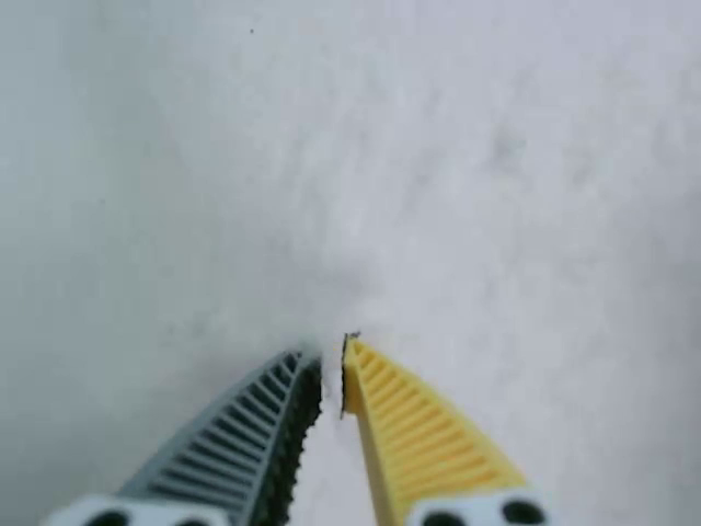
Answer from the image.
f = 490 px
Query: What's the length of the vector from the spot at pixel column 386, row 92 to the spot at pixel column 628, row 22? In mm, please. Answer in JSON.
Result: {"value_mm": 81}
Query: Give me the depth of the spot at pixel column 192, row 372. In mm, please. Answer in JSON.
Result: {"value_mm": 159}
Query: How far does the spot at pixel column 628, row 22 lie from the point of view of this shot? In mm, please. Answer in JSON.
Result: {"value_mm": 160}
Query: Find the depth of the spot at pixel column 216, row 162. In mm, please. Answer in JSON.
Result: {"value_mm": 165}
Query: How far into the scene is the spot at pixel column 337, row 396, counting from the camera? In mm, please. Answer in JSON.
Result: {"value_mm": 154}
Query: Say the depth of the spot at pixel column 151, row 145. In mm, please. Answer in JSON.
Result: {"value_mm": 167}
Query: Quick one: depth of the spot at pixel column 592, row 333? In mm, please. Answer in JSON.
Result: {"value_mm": 151}
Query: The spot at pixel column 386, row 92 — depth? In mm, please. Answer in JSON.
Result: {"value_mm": 163}
